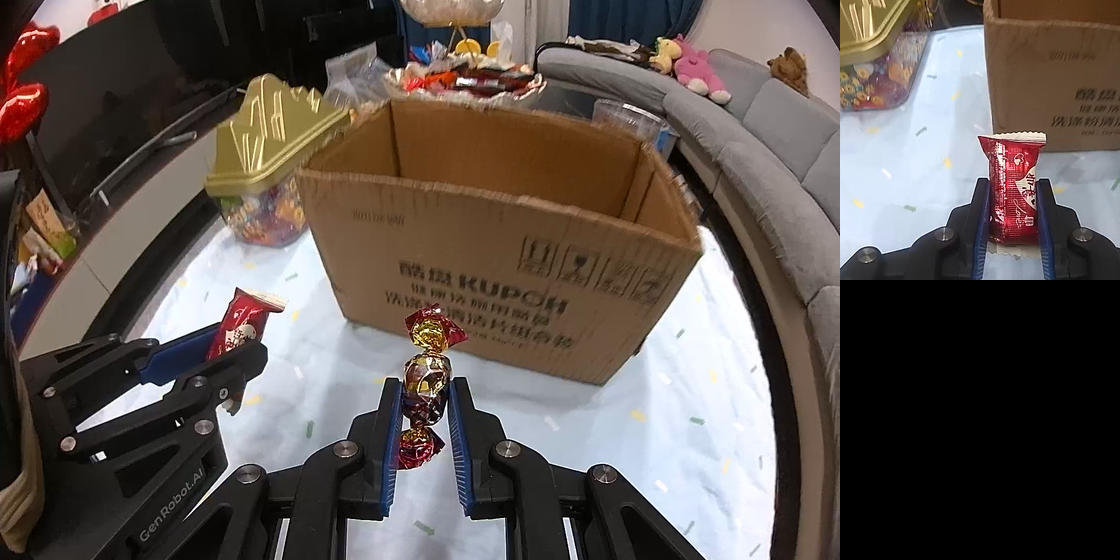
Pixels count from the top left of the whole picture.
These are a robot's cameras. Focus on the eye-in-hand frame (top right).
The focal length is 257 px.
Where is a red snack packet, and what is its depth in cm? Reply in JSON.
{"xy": [1015, 184], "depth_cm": 10.8}
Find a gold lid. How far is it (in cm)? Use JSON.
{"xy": [870, 34], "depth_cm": 23.8}
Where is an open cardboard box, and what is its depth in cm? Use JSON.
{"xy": [1099, 71], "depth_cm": 17.6}
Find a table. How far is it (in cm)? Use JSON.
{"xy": [870, 172], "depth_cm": 25.0}
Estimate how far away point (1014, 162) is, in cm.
11.2
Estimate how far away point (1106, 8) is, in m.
0.277
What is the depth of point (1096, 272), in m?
0.060
